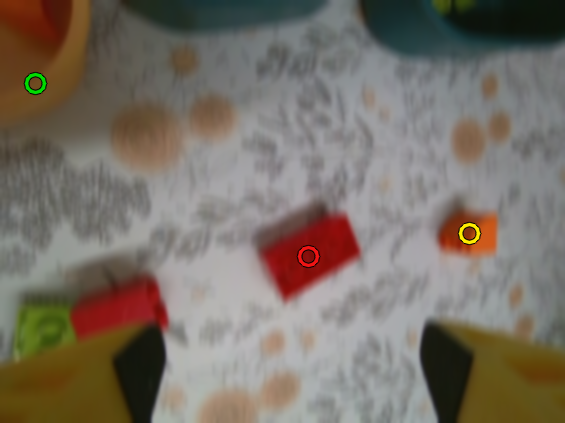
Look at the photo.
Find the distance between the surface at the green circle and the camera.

around 0.131 meters

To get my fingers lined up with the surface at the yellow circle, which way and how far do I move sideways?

0.142 meters to the right

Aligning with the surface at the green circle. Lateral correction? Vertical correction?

0.098 meters to the left, 0.059 meters up

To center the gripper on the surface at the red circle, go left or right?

right

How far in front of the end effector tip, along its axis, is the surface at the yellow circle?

around 0.165 meters

